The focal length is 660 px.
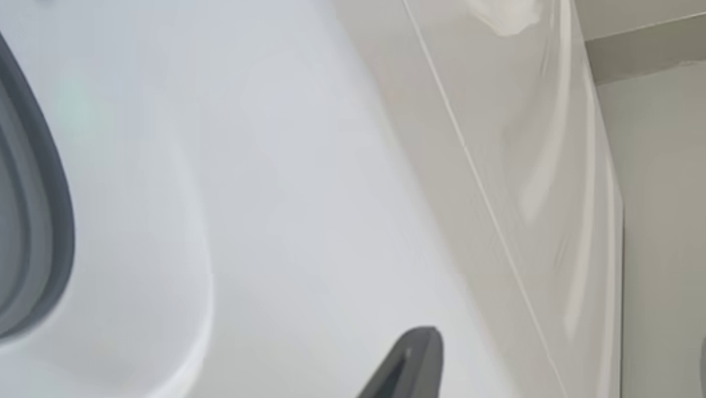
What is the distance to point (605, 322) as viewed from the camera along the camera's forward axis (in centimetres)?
47.0

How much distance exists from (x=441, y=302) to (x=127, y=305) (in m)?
0.157

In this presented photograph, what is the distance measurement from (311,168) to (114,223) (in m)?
0.111

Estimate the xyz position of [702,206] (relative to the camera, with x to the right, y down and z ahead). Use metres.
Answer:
(0.348, 0.005, 0.609)

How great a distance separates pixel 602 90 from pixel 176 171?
0.750 metres

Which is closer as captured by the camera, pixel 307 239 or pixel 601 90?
pixel 307 239

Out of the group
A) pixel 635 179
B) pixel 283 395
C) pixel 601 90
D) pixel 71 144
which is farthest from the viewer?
pixel 601 90

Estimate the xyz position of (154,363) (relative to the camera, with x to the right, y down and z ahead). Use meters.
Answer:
(-0.093, 0.080, 0.353)

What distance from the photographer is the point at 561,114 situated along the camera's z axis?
432mm

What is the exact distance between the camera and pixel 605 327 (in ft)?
1.531

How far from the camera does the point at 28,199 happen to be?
11.94 inches

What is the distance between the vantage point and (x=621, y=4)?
886mm

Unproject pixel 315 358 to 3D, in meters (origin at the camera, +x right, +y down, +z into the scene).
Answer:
(-0.015, 0.068, 0.294)

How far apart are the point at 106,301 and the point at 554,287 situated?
0.217m

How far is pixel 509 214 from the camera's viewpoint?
0.982 ft

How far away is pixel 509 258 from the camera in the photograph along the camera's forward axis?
0.956 feet

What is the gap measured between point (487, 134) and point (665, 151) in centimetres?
51.4

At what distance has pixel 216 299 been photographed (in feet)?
0.937

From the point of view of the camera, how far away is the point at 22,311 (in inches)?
14.06

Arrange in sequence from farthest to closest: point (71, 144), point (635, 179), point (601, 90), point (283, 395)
point (601, 90)
point (635, 179)
point (283, 395)
point (71, 144)

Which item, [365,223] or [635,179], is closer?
[365,223]

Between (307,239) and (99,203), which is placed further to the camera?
(99,203)

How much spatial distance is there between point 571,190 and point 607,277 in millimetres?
124
